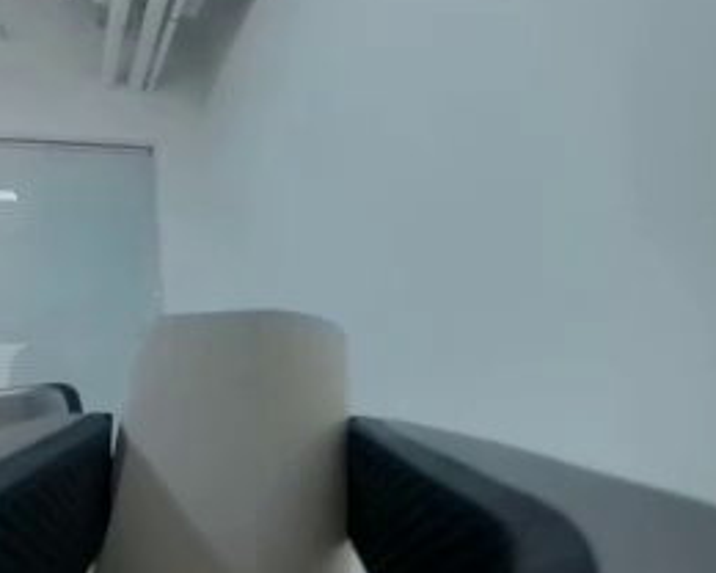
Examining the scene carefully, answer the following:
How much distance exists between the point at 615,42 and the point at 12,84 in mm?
2361

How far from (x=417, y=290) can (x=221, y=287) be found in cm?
123.2

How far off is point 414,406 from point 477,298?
0.946 feet

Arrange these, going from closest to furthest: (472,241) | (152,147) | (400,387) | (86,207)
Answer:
(472,241), (400,387), (86,207), (152,147)

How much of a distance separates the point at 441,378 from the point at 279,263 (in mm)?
738

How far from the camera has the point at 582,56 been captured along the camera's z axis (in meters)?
0.553

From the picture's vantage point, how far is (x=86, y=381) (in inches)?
59.82

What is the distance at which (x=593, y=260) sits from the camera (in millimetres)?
594

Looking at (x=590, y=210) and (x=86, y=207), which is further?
(x=86, y=207)

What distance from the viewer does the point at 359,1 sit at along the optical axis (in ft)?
3.056

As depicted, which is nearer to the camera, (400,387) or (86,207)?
(400,387)

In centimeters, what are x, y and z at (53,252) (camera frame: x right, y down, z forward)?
(-131.5, -11.7, 149.9)

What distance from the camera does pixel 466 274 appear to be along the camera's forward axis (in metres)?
0.786

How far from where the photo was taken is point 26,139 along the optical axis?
4.785 ft

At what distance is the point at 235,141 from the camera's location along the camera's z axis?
1.654 metres

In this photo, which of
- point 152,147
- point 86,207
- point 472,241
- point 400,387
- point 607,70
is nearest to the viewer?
point 607,70

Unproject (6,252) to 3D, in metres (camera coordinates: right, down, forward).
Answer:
(-1.482, -0.103, 1.373)

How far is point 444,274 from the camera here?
83.0cm

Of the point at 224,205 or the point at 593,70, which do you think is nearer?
the point at 593,70

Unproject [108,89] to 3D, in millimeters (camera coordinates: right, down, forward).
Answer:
(-1273, -1021, 1744)

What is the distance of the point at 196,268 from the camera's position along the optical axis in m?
1.880

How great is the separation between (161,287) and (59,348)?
530mm

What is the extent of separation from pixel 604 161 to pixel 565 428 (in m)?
0.395
